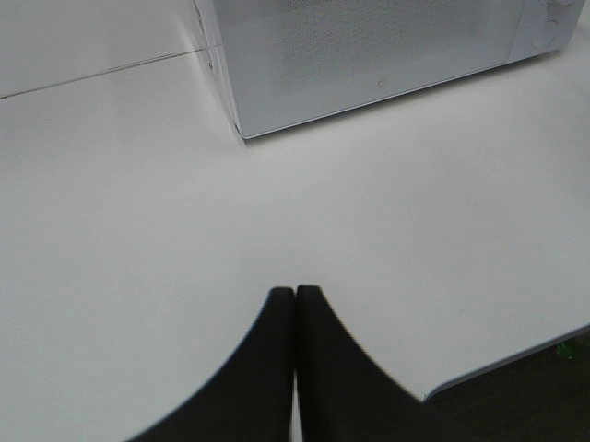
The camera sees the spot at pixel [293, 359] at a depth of 4in.
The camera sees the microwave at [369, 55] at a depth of 20in.
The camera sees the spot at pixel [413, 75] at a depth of 22in.
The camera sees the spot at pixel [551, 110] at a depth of 22in.
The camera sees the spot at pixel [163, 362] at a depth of 15in.
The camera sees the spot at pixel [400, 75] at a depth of 21in.
